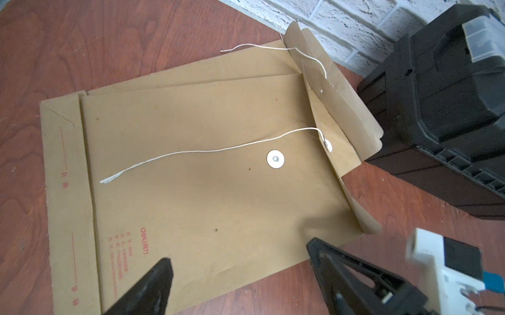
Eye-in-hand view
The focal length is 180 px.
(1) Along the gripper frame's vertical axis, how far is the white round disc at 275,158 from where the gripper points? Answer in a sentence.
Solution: In the end effector's frame, the vertical correction needed to align with the white round disc at 275,158 is 2.3 cm down.
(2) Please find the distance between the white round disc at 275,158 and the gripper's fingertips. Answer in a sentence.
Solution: From the fingertips, the distance to the white round disc at 275,158 comes to 17.3 cm.
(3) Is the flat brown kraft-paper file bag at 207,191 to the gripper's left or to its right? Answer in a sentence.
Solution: Relative to the gripper, the flat brown kraft-paper file bag at 207,191 is on the left.
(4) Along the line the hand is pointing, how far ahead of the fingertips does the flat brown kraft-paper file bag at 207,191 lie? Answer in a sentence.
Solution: The fingertips would draw even with the flat brown kraft-paper file bag at 207,191 after a forward move of 12.0 cm.
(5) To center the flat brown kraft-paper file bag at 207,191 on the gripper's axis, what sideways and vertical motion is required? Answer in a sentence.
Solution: To line the gripper up with the flat brown kraft-paper file bag at 207,191 in its own frame, it should move 5.1 cm to the left and 4.2 cm down.
